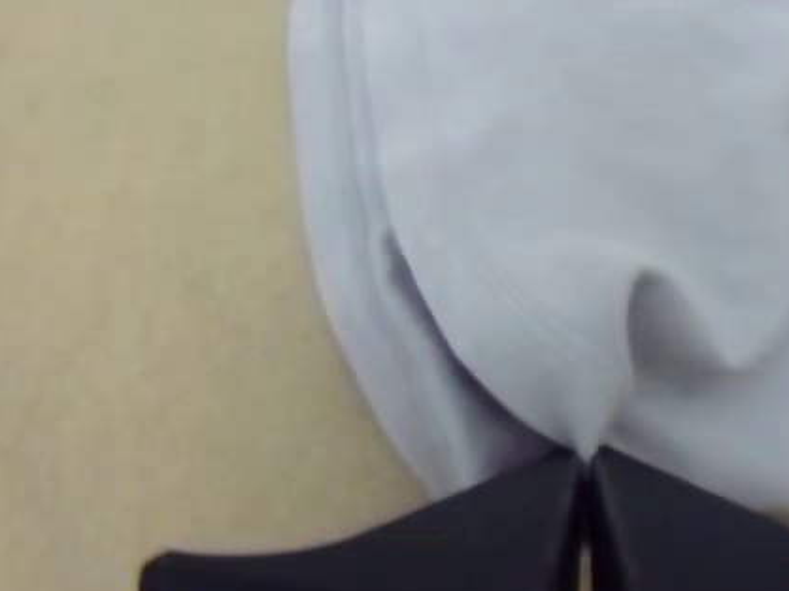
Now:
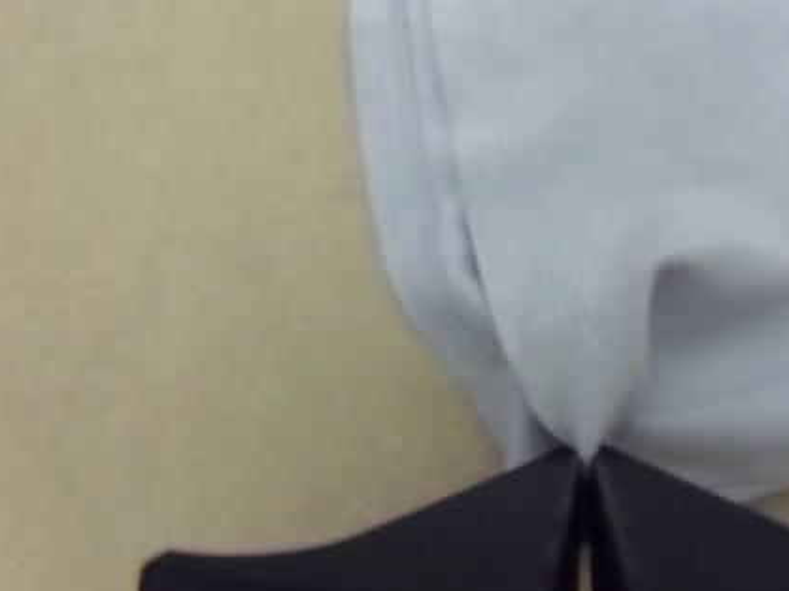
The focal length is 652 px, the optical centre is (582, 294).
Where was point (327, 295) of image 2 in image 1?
[260, 311]
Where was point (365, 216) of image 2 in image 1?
[296, 234]
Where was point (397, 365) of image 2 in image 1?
[323, 378]
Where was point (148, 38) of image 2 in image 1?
[103, 61]
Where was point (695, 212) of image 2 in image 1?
[610, 228]
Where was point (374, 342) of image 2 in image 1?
[302, 356]
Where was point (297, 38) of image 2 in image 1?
[239, 61]
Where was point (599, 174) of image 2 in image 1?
[517, 191]
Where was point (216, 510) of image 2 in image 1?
[160, 515]
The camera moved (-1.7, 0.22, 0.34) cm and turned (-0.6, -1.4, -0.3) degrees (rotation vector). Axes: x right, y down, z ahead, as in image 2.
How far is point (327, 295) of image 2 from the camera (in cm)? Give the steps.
Match in image 1: (260, 311)
Lens distortion: too large to triangulate
Depth by eye ~ 15.8 cm
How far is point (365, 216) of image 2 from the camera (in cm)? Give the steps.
Match in image 1: (296, 234)
Lens distortion: too large to triangulate
Depth by eye ~ 16.3 cm
